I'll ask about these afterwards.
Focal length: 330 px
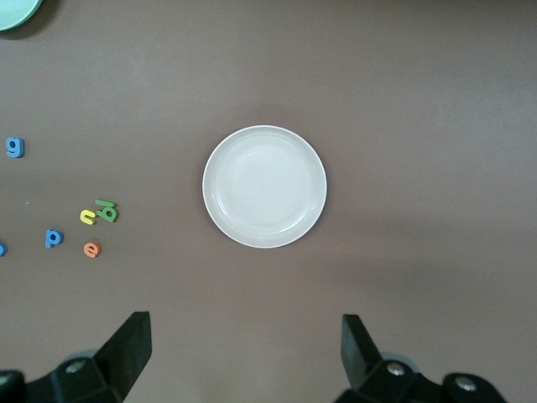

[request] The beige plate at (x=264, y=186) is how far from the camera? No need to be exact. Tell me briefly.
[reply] 0.54 m.
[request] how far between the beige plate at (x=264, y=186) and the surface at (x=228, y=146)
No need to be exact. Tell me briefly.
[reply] 0.09 m
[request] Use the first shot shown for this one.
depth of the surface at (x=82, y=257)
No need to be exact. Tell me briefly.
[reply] Looks like 0.58 m.
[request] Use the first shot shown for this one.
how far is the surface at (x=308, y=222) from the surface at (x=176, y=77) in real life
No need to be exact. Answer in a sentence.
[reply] I get 0.32 m.
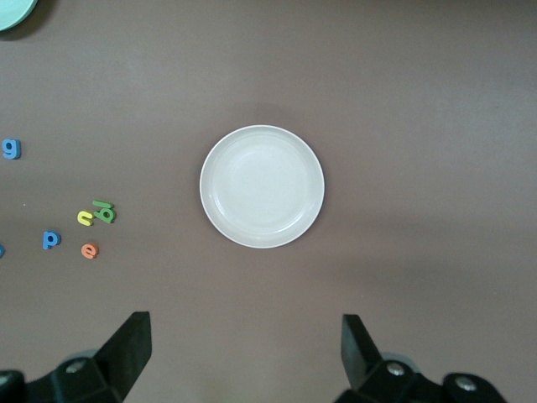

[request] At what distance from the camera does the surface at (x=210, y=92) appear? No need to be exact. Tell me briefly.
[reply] Estimated at 0.52 m.
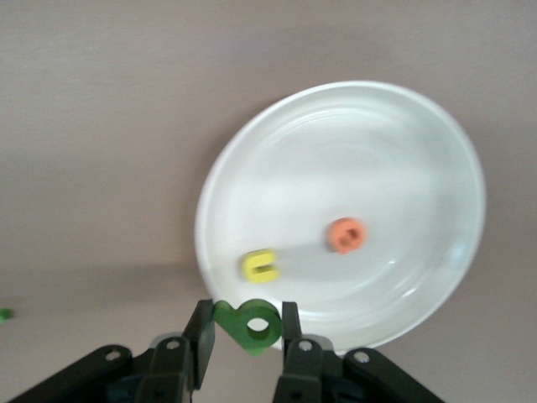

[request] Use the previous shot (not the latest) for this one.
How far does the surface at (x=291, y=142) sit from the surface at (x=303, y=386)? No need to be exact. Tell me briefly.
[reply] Roughly 0.46 m.
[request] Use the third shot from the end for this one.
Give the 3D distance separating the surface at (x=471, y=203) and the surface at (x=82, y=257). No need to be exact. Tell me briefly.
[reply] Estimated: 0.68 m.
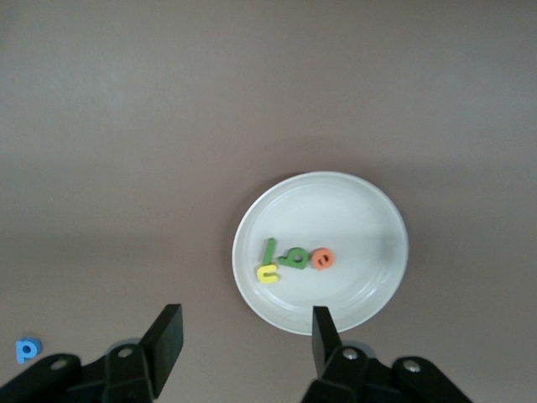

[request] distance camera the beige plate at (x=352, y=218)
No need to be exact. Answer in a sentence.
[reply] The depth is 0.38 m.
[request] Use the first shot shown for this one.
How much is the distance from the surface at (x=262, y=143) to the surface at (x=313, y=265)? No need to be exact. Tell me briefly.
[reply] Just about 0.22 m.
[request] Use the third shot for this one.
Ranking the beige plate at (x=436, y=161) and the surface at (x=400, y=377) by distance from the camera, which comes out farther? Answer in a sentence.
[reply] That's the beige plate at (x=436, y=161).
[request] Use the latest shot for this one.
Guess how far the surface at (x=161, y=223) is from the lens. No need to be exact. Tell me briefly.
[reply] 0.38 m or so.
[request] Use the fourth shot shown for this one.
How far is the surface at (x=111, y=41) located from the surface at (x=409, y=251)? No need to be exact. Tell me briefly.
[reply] approx 0.41 m
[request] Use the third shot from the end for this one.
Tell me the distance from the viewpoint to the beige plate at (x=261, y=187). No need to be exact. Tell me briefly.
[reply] Approximately 0.54 m.
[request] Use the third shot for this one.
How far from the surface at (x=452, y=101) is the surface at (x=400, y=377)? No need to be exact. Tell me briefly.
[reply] Best guess: 0.20 m.
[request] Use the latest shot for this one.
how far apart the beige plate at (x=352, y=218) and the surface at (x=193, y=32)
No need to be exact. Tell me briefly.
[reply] Close to 0.27 m.
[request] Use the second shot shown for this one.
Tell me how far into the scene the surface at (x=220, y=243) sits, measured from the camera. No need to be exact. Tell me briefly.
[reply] Around 0.56 m.
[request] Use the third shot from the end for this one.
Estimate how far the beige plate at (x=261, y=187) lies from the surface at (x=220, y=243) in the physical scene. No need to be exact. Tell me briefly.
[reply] Approximately 0.12 m.
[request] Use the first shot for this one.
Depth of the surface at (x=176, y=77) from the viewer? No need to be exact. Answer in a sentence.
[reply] I'd say 0.52 m.
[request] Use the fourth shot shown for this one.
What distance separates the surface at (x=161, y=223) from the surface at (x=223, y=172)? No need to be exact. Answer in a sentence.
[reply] It's about 0.10 m.
